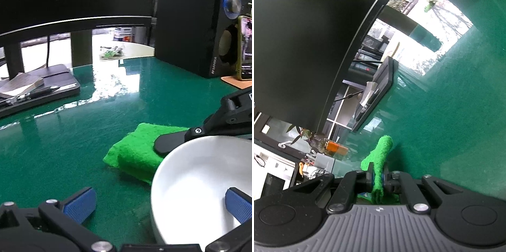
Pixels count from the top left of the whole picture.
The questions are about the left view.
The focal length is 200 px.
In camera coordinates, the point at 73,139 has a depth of 23 cm.
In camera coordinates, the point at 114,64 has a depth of 48 cm.
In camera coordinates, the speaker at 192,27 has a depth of 40 cm.
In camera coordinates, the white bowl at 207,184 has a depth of 14 cm.
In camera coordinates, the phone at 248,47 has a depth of 38 cm.
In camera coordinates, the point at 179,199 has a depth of 13 cm.
